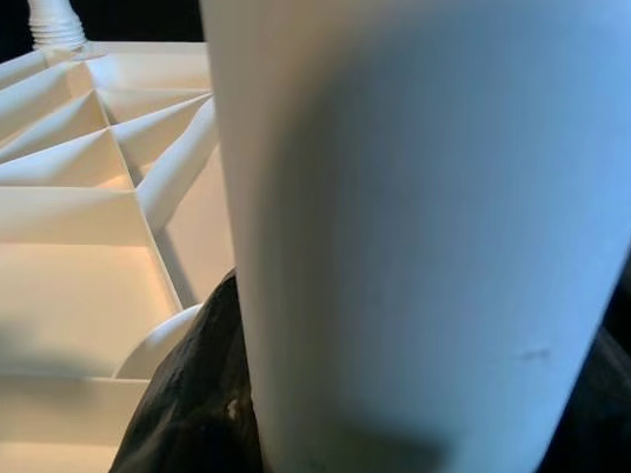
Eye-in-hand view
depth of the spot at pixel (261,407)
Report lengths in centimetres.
6.2
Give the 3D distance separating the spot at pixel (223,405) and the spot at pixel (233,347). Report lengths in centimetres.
0.8
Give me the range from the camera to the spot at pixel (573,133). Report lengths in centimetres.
4.8
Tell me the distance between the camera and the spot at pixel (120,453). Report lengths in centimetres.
6.0
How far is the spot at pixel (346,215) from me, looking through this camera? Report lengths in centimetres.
5.3
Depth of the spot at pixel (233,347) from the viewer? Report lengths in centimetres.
6.5
